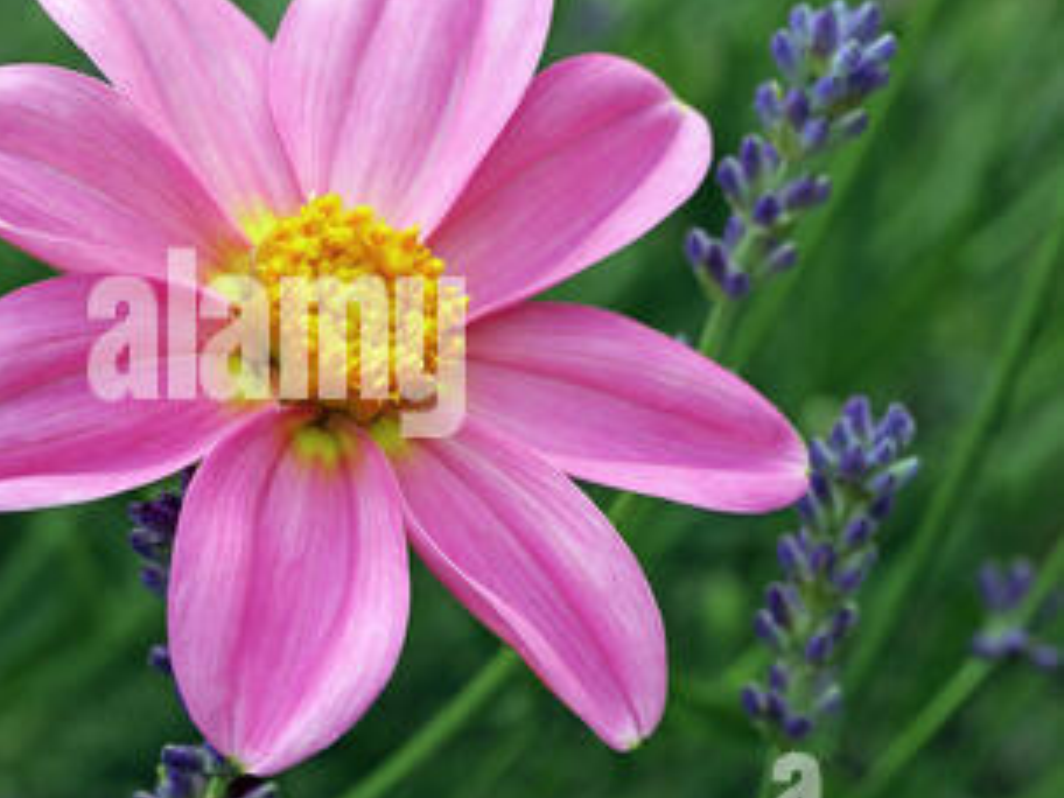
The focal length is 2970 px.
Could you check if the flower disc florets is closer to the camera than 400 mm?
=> yes
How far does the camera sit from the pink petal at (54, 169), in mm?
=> 257 mm
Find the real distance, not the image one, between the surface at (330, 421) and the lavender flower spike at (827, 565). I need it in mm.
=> 50 mm
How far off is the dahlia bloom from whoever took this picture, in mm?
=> 279 mm
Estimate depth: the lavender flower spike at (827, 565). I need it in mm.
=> 279 mm
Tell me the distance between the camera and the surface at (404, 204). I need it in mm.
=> 278 mm
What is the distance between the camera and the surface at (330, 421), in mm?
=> 269 mm
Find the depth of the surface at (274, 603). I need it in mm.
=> 246 mm
